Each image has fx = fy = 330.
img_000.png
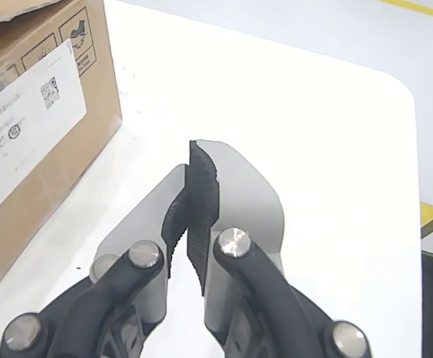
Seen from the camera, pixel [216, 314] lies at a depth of 9 cm.
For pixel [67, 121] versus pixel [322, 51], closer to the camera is pixel [67, 121].
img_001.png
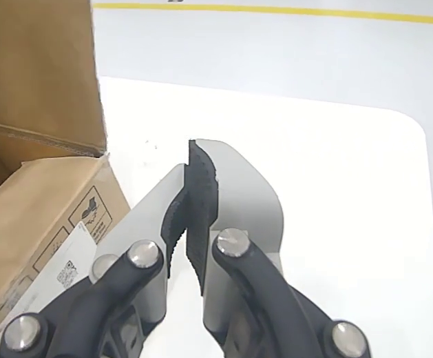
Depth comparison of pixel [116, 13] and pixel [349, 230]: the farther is pixel [116, 13].
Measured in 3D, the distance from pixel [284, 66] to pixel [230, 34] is 47 cm.
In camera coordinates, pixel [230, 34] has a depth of 193 cm.
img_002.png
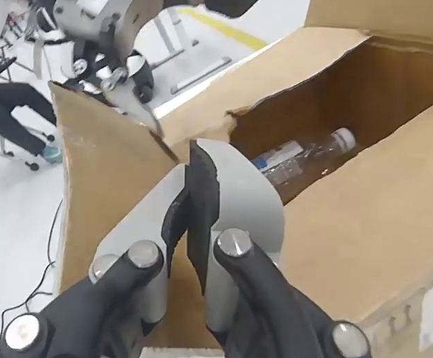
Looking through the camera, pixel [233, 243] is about 9 cm away.
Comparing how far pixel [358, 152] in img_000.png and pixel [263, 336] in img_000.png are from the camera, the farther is pixel [358, 152] in img_000.png.
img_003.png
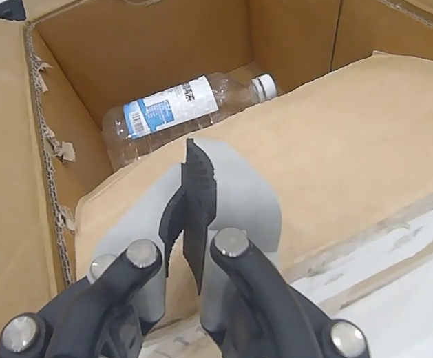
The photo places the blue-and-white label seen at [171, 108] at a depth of 33 cm.
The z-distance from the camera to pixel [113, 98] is 33 cm.
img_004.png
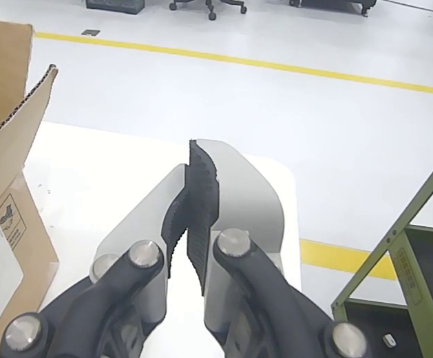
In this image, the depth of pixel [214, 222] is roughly 11 cm.
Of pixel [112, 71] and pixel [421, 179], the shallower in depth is pixel [421, 179].
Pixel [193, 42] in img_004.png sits 236 cm from the camera.
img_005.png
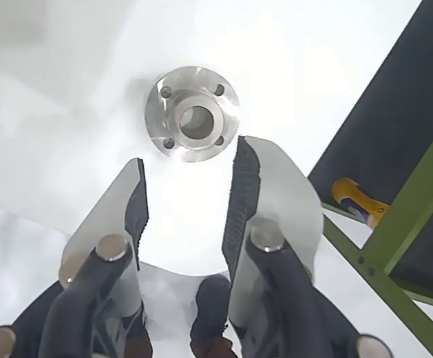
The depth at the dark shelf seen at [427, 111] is 77 cm.
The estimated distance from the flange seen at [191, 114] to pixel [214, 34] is 5 cm.
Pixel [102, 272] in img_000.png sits 8 cm from the camera.
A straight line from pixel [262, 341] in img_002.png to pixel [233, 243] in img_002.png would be 2 cm long.
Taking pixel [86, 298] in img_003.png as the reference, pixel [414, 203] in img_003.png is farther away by 6 cm.
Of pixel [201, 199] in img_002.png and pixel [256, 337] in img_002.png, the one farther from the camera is pixel [201, 199] in img_002.png.
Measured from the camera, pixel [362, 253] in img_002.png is 18 cm away.
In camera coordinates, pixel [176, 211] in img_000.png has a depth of 11 cm.
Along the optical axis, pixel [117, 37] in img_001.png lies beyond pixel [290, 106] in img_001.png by 151 cm.
